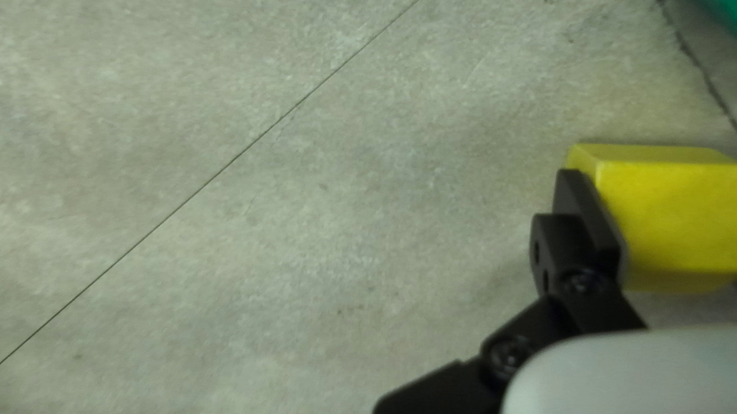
How far is the surface at (104, 123) from me, looking through this camera? Tell me briefly.
=> 7.0 inches or so.
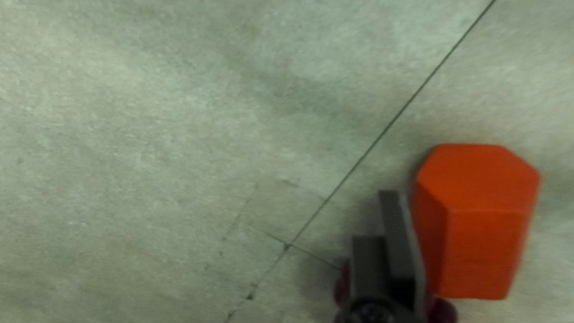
How far is the surface at (349, 131) from me, looking through this camera? Tell me briefly.
=> 7.6 inches or so.
